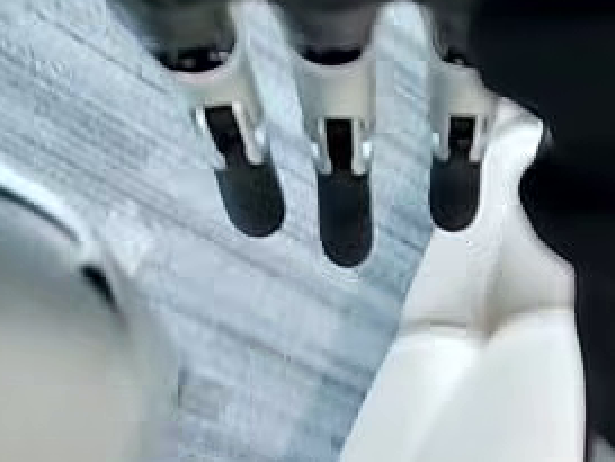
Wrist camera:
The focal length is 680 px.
From this vantage point, how far off is the point at [348, 303]? Answer in a sentence. I'd estimate 62.9 centimetres.
Quick one: depth of the point at [269, 424]? Tell me briefly. About 57.6 centimetres.
Give me the depth of the point at [298, 3]. Answer in a sentence. The point at [298, 3] sits about 9.0 centimetres away.
what is distance between the point at [253, 413] and the point at [363, 447]
Tell me briefly. Best guess: 10.5 centimetres.
How far away from the viewer does the point at [485, 244] sit? Tell me briefly. 51.3 centimetres or so.
Compute the depth of the point at [370, 291] in camera coordinates. Tell me briefly. About 64.1 centimetres from the camera.
Compute the norm of the vector from the point at [269, 424] to the point at [298, 3]. Tell me briefly. Roughly 52.3 centimetres.
